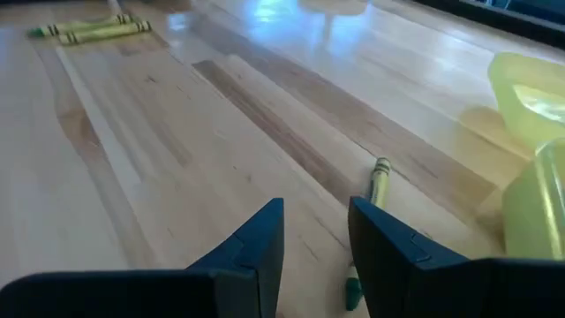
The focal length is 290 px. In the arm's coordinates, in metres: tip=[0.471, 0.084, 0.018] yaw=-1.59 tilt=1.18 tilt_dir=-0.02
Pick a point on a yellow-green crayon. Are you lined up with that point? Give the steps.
Yellow-green crayon: pixel (75, 38)
Spot straight below the gripper: (310, 247)
Error right in the image: about -0.207 m
Error up in the image: about 0.199 m
Image right, in the arm's axes = (cos(yaw), sin(yaw)) = (cos(-1.59), sin(-1.59)) = (-0.019, -1.000)
Image up, in the arm's axes = (-sin(yaw), cos(yaw)) = (1.000, -0.019)
Move = error right * image right + error up * image up = -0.207 * (-0.019, -1.000) + 0.199 * (1.000, -0.019) = (0.203, 0.203) m
Goal = tip + move = (0.471, 0.084) + (0.203, 0.203) = (0.674, 0.287) m
Length of the move = sqrt(0.203^2 + 0.203^2) = 0.287 m
Lined up (within 0.02 m)? 0.287 >= 0.02, so no
